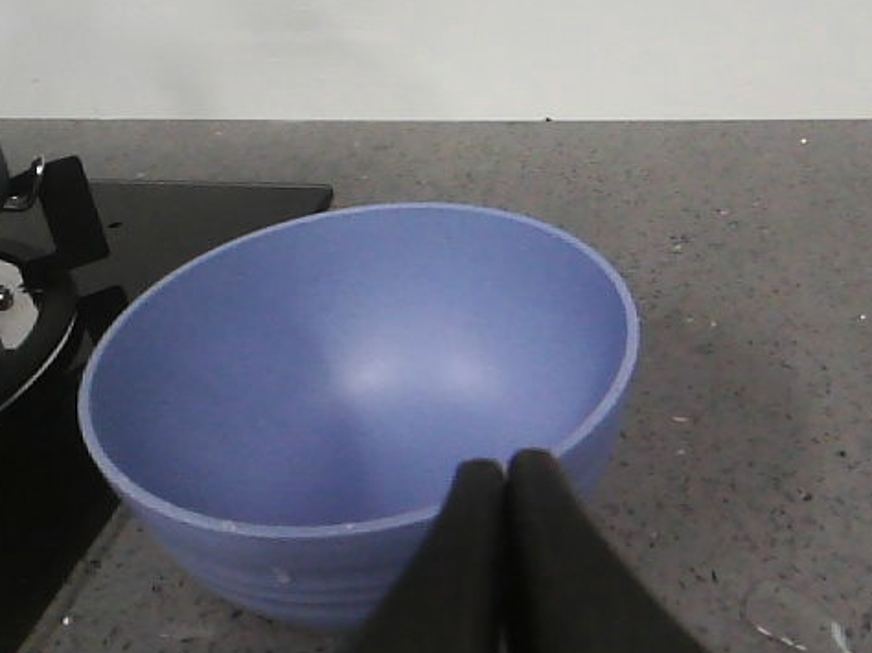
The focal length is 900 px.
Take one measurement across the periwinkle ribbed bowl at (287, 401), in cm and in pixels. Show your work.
Physical span ≈ 14.1 cm
Edge pixels: (140, 518), (601, 257)
Apparent span = √((601 - 140)² + (518 - 257)²) = 530 px
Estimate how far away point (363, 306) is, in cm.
32.1
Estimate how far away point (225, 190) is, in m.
0.478
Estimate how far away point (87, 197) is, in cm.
38.6
